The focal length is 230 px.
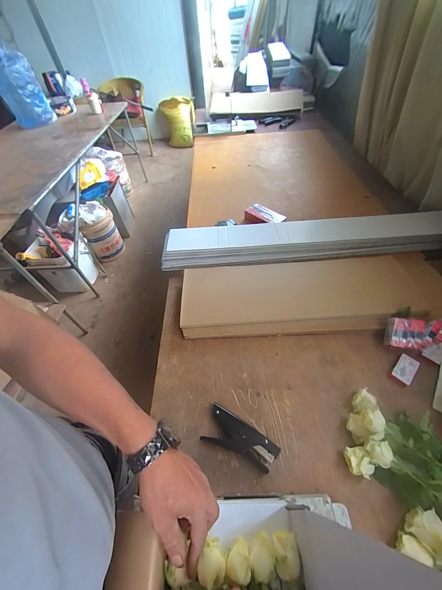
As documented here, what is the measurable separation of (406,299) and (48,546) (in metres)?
0.784

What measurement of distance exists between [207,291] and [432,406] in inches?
23.54

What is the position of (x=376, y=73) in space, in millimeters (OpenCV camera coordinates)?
(776, -1102, 1165)

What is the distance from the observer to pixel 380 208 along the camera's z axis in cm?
102.0

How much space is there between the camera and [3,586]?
0.156 m

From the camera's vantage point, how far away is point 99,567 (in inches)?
9.21

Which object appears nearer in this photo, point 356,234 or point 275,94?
point 356,234

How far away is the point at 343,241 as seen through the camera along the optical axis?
0.764 metres

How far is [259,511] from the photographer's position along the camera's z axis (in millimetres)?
347

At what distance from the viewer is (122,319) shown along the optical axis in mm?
1521

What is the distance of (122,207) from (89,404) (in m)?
1.888

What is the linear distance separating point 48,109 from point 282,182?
1.710 m

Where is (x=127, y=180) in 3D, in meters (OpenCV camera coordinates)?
(-0.874, -1.063, 2.177)

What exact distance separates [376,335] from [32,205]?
1.463 m

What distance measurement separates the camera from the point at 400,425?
1.520 ft

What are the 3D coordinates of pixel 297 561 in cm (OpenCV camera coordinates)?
(9.6, 33.4, 29.3)

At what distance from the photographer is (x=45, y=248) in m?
1.521

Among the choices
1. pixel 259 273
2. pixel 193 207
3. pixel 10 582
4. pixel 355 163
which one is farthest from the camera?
pixel 355 163

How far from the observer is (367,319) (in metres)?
0.607

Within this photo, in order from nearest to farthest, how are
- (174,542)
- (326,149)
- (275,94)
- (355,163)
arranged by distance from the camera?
(174,542), (355,163), (326,149), (275,94)

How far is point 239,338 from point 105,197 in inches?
62.86

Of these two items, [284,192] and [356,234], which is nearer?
[356,234]
